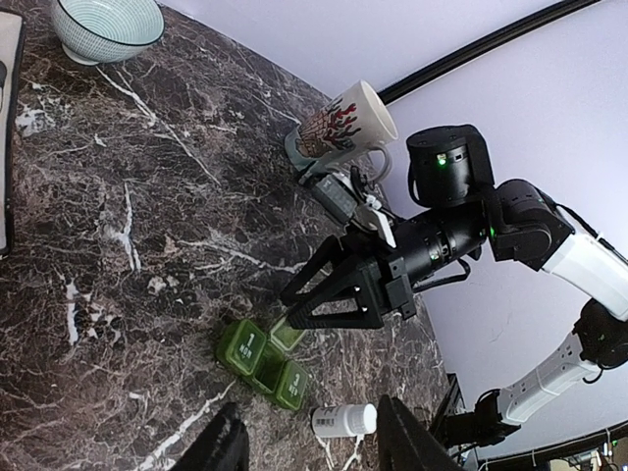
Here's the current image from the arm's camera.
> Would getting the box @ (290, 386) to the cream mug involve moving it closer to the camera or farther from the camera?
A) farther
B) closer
A
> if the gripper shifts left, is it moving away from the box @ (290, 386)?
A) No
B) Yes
A
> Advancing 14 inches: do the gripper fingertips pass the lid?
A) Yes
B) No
A
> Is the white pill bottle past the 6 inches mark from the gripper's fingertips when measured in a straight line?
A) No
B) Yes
B
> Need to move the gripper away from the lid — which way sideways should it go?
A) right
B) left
A
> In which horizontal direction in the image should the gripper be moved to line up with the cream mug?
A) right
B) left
A
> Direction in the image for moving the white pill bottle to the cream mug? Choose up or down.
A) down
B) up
B
